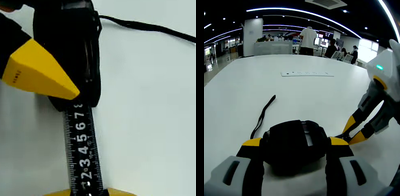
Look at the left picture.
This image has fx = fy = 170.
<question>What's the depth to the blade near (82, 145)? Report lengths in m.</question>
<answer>0.120 metres.</answer>
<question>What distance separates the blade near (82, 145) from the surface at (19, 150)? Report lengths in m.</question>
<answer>0.062 metres.</answer>
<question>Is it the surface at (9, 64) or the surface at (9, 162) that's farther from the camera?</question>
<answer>The surface at (9, 162).</answer>
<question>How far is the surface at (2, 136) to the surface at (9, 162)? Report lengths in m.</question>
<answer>0.027 metres.</answer>
